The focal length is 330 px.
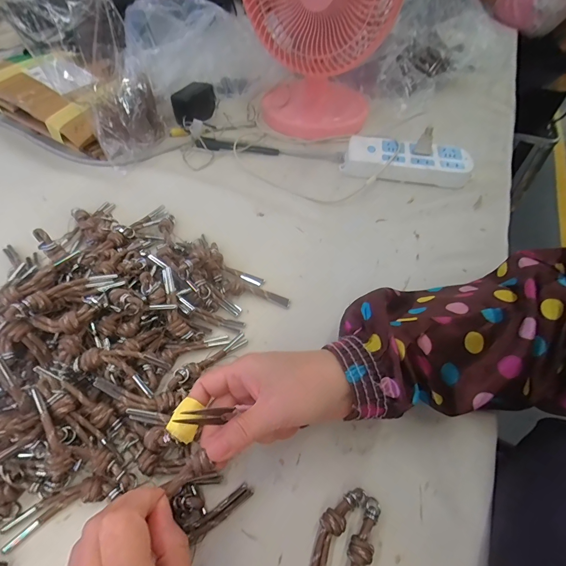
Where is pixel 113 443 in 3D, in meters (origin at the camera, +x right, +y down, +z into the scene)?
(-0.136, 0.128, 0.265)

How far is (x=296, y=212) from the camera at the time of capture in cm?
44.7

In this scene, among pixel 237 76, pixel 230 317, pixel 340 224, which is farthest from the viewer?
pixel 237 76

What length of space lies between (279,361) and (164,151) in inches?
17.26

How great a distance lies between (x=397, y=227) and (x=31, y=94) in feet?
1.784

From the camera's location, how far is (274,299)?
0.361 metres

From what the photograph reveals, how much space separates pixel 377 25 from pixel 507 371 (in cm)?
48.2

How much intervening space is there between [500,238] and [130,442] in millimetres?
464

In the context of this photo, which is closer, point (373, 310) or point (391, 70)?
point (373, 310)

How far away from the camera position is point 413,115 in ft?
2.106

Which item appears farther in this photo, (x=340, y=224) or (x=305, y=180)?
(x=305, y=180)

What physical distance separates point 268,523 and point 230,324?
0.557 ft

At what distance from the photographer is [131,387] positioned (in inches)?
10.98

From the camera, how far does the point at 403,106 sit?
64.0cm

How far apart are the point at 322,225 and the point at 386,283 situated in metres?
0.111

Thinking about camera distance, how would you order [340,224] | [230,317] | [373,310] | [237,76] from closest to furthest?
[373,310], [230,317], [340,224], [237,76]

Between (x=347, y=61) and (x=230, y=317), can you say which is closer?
(x=230, y=317)

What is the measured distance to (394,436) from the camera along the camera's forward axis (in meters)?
0.281

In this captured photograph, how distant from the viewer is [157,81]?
51.7 centimetres

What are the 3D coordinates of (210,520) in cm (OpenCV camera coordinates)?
(-5.2, 17.0, 23.6)

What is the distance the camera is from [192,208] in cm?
44.2

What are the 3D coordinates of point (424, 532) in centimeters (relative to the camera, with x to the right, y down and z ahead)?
(10.1, 17.9, 23.7)

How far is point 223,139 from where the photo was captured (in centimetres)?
53.6
